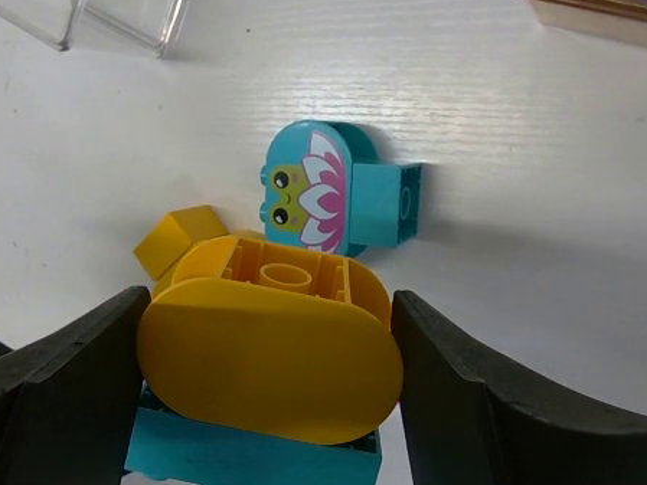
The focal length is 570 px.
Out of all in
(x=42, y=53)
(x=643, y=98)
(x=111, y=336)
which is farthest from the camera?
(x=42, y=53)

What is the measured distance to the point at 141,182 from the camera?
29.9cm

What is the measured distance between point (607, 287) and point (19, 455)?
205 mm

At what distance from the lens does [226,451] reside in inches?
5.37

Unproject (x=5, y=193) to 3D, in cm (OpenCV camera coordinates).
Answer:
(-20.3, -3.1, 34.7)

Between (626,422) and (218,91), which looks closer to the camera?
(626,422)

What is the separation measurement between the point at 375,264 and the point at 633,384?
109mm

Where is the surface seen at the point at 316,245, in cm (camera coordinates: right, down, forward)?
(-0.3, 0.1, 22.9)

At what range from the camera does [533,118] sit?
0.715ft

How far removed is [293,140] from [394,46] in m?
0.058

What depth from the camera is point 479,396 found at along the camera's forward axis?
0.267 feet

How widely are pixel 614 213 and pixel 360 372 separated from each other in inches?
5.40

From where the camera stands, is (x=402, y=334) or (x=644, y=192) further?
(x=644, y=192)

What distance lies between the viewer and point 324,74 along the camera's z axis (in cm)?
24.8

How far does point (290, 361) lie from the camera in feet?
0.406

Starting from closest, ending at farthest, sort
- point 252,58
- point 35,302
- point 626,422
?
point 626,422
point 252,58
point 35,302

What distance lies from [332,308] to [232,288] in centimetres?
2.2

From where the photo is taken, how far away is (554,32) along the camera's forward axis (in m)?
0.210

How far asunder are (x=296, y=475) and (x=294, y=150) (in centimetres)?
12.9

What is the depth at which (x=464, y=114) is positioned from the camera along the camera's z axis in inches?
8.97

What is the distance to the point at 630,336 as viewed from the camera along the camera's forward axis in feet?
0.712

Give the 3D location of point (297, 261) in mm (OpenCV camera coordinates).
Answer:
(-7, 5, 145)
